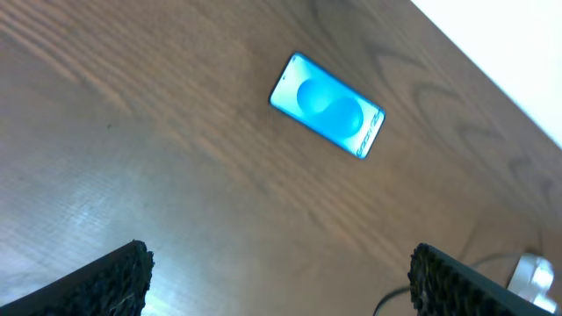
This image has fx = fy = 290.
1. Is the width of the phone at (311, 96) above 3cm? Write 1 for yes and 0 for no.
1
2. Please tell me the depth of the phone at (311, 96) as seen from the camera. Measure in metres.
Approximately 0.360m.
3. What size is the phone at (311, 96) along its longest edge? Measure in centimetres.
Estimated 15.2cm.
